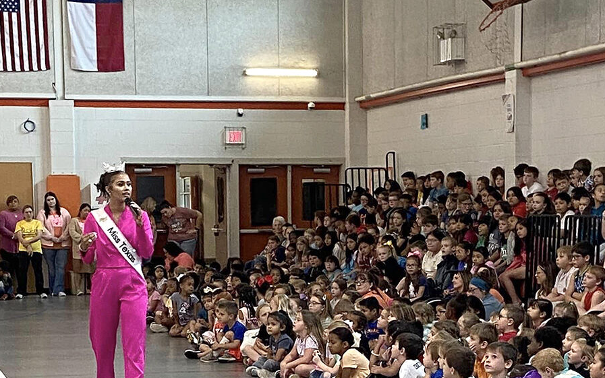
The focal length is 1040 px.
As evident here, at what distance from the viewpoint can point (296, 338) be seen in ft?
30.2

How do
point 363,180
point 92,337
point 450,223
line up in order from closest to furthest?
point 92,337
point 450,223
point 363,180

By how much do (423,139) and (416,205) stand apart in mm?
1709

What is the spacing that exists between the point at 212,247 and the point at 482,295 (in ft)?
31.5

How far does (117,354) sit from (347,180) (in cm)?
838

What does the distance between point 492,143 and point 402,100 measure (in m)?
2.86

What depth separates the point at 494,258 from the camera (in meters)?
11.6

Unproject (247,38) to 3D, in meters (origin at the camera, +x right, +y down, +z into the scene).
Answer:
(-0.96, -2.66, 18.35)

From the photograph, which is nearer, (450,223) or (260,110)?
(450,223)

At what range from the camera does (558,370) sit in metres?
6.07

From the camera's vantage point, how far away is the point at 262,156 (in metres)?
18.5

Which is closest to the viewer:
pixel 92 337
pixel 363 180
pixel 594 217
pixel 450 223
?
pixel 92 337

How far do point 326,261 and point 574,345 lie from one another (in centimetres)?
721

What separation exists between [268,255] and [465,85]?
153 inches

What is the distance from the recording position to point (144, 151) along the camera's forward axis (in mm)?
18066

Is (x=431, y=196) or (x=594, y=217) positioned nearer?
(x=594, y=217)

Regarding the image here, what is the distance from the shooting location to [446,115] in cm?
1581

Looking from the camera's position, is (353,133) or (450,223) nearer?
(450,223)

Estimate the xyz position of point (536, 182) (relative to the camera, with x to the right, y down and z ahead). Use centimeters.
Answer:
(296, -9, 1318)

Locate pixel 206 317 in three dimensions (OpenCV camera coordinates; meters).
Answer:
(-1.08, 1.44, 11.68)

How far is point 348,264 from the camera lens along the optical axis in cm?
1393

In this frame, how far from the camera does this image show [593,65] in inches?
494

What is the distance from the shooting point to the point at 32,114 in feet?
57.6
